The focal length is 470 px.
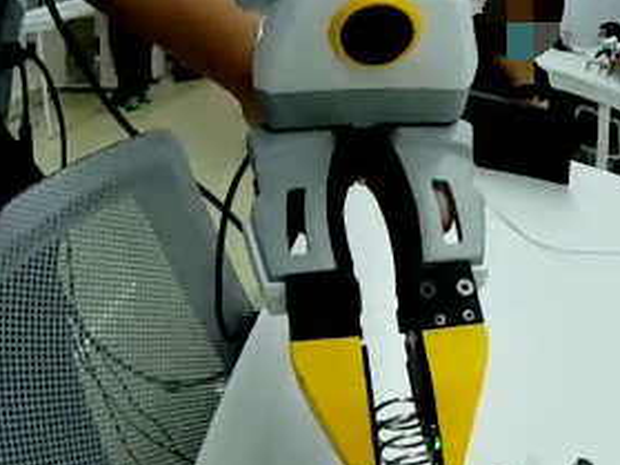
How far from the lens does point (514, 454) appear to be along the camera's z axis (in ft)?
0.866

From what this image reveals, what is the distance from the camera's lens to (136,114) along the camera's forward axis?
10.023 ft

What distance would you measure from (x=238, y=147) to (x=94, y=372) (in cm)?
241.8

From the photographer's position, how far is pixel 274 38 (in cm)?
14.2

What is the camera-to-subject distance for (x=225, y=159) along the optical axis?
8.093 ft

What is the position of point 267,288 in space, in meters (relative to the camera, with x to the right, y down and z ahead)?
(-0.014, 0.017, 0.148)

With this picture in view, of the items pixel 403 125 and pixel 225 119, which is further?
pixel 225 119

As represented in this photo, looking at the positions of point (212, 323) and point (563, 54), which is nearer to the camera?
point (212, 323)

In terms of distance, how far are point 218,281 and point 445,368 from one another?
0.659 feet

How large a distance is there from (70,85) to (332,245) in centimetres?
409.4

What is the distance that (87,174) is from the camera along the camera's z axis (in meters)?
0.264

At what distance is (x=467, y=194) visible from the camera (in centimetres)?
15.7

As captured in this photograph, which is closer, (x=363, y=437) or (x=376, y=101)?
(x=363, y=437)

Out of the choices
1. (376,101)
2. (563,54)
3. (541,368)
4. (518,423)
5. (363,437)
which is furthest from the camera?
(563,54)

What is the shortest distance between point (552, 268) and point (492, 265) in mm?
75

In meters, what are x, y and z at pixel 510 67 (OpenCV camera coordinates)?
(0.461, -0.418, 1.022)

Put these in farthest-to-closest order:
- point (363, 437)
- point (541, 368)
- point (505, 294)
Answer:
1. point (505, 294)
2. point (541, 368)
3. point (363, 437)

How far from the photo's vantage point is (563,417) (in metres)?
0.290

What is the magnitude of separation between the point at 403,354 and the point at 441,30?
262 millimetres

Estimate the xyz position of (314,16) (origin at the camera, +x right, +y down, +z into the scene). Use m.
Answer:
(-0.002, -0.066, 0.133)

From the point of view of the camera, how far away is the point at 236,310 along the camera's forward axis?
1.198 ft

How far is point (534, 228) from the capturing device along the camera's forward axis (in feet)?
1.740

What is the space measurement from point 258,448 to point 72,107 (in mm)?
3627
